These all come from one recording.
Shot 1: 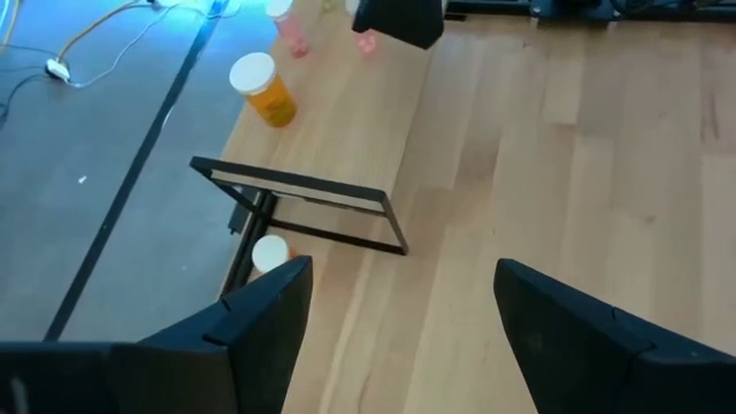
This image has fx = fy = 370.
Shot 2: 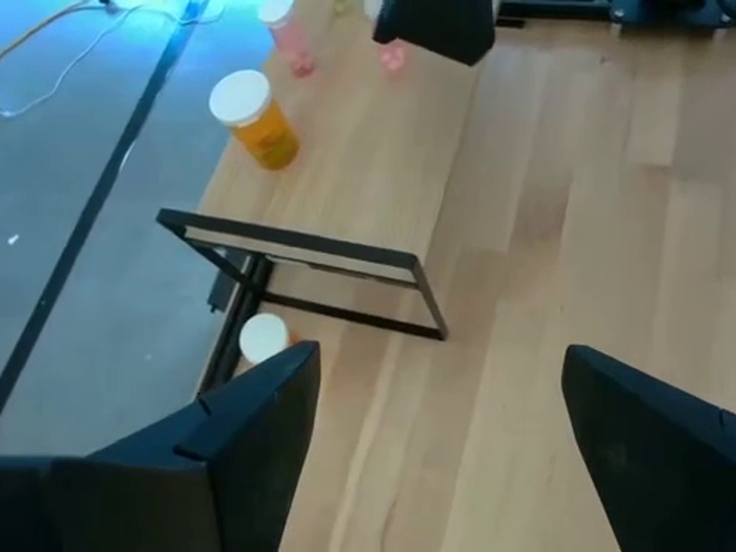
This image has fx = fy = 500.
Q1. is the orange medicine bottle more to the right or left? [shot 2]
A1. left

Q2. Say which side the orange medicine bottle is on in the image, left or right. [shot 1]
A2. left

